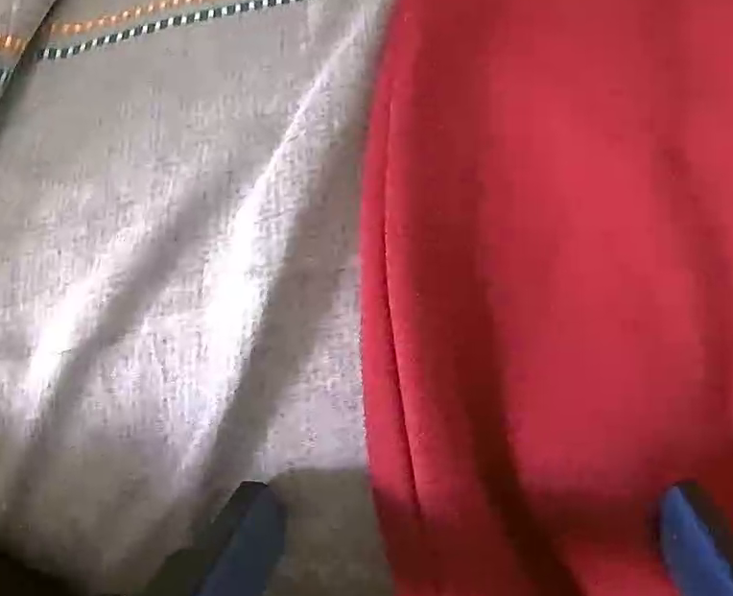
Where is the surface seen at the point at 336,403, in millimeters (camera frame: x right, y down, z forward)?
(-7, 22, 126)

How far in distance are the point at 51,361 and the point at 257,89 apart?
86 millimetres

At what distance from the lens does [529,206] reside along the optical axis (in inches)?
5.51

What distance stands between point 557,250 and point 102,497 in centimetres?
12.3

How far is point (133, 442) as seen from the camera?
0.405 ft

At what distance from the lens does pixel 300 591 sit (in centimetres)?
12.2

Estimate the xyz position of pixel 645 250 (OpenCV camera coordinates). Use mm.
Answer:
(68, -13, 135)

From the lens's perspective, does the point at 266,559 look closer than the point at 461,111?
Yes

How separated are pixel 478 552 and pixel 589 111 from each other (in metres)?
0.116

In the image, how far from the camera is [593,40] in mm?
156

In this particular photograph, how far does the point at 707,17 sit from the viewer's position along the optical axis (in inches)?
6.50

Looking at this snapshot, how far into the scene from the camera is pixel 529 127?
14.6cm

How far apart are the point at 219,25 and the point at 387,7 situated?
50 millimetres

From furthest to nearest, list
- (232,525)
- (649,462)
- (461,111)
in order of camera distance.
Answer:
(461,111)
(649,462)
(232,525)

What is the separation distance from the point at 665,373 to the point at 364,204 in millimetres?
81

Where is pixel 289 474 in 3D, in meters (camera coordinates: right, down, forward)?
(-0.017, 0.037, 0.124)

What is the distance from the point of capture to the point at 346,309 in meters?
0.131

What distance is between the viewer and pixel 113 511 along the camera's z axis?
12.3 cm

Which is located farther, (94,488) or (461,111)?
(461,111)

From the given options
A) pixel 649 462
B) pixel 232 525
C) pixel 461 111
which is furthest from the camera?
pixel 461 111

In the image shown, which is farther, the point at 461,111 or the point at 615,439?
the point at 461,111

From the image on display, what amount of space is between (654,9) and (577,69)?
4.9cm

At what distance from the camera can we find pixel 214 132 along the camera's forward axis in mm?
148
